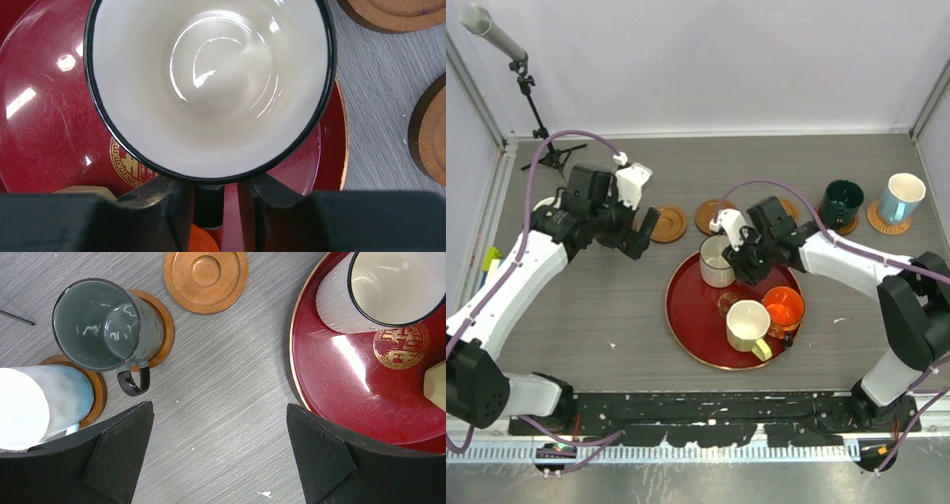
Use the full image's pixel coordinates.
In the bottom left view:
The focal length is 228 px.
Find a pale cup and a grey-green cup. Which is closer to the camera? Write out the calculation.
Pale cup: at (37, 404), depth ≈ 22.9 cm
Grey-green cup: at (99, 323), depth ≈ 28.5 cm
Comparison: 22.9 < 28.5
Answer: pale cup
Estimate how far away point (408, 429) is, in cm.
30.8
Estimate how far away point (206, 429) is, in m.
0.326
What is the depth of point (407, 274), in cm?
23.1
